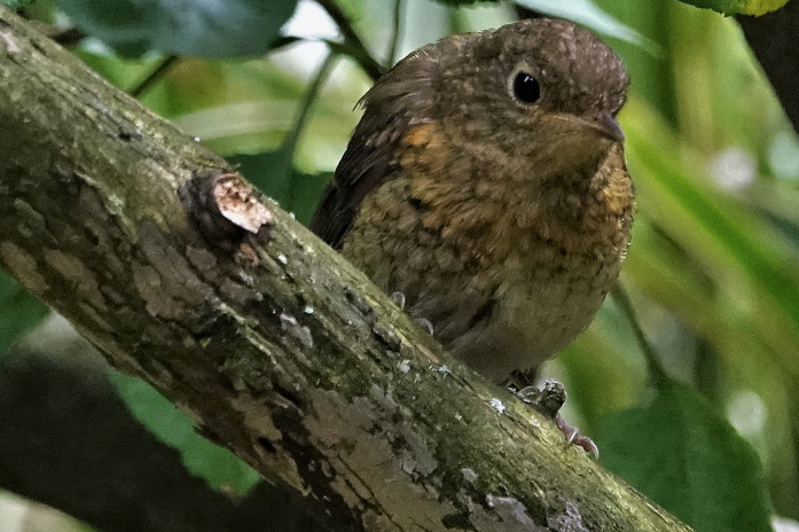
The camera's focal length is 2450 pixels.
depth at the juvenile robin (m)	0.65
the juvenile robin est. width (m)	0.08
